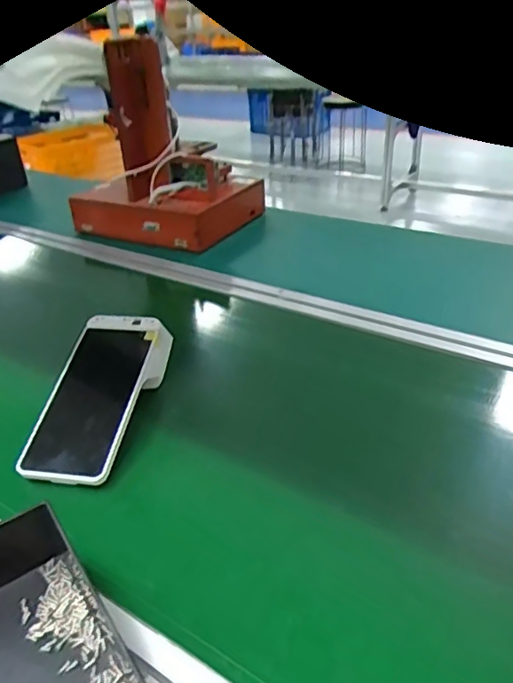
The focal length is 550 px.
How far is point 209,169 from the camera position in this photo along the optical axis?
0.859m

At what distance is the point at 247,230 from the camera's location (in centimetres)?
97.5

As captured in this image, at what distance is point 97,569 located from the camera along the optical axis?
1.274ft

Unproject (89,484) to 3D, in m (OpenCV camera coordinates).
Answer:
(-0.138, 0.118, 0.452)

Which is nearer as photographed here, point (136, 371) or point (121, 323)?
point (136, 371)

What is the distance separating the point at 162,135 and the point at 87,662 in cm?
74.9

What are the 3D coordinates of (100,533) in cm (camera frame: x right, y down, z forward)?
(-12.0, 14.8, 42.0)

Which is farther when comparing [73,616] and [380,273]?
[380,273]

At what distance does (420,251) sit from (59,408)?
0.726m

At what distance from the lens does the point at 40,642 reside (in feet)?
1.096

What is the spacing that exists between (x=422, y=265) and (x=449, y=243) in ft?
0.268

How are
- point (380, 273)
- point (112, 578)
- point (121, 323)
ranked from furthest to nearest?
1. point (380, 273)
2. point (121, 323)
3. point (112, 578)

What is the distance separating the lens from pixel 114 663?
1.056 feet

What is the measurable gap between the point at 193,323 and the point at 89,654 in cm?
72.8

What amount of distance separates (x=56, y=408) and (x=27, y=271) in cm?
115.7

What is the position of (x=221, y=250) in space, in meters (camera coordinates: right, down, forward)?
(-0.058, -0.150, 0.900)

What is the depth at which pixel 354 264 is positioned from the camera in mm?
973

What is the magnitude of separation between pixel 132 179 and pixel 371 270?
0.433 meters

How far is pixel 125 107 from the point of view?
827 mm

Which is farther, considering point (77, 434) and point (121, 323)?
point (121, 323)

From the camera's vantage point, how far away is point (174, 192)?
0.887 meters

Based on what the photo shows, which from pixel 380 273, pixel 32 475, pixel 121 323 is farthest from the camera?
pixel 380 273

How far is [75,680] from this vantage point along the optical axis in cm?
31.5
